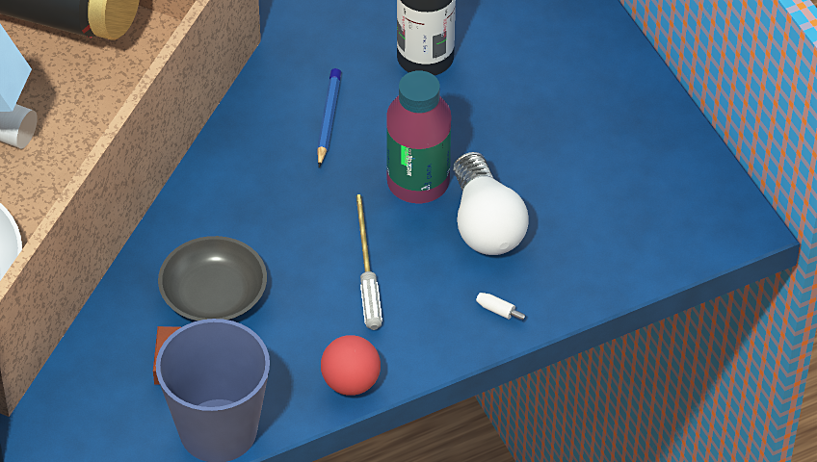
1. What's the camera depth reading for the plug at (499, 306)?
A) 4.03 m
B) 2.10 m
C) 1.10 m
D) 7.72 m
B)
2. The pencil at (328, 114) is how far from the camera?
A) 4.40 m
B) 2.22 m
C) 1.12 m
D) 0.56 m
B)
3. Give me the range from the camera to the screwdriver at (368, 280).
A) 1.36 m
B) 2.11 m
B)
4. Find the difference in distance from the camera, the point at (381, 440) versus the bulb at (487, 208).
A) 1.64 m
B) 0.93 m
B)
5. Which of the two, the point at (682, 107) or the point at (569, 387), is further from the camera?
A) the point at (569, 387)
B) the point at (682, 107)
A)
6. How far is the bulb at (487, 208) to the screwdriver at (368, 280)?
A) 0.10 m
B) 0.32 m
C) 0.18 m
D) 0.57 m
A)
